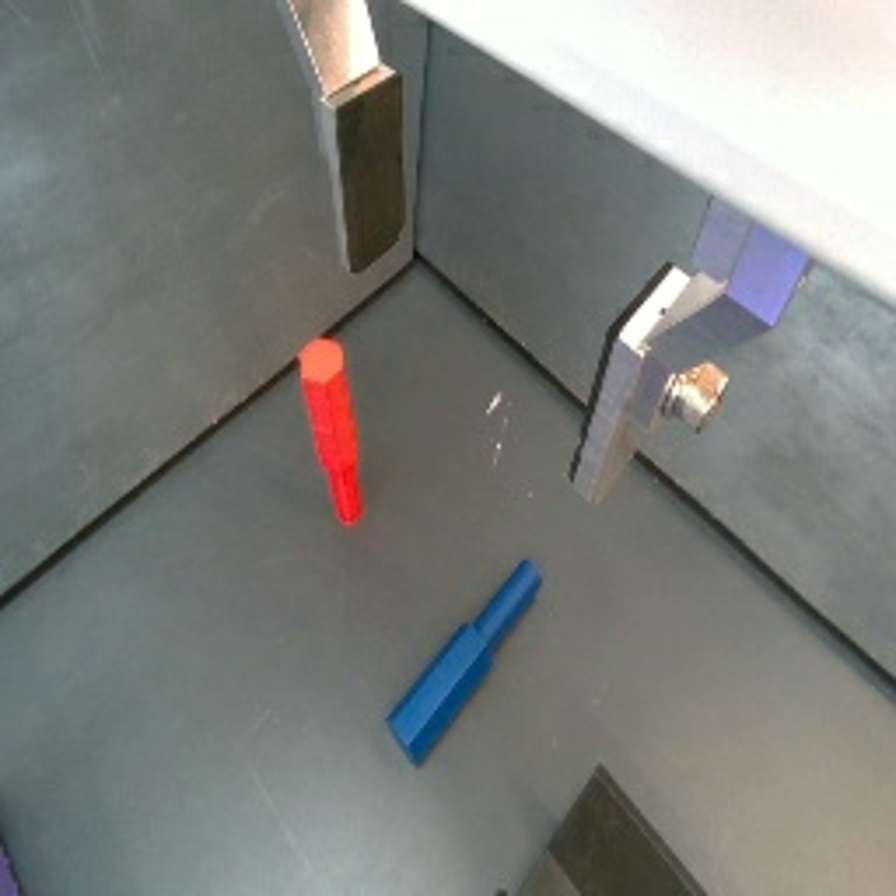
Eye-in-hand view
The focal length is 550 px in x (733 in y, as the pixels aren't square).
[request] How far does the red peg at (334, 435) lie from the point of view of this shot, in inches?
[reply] 10.8
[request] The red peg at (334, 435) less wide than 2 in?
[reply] yes
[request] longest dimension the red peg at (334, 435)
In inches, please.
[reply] 4.0
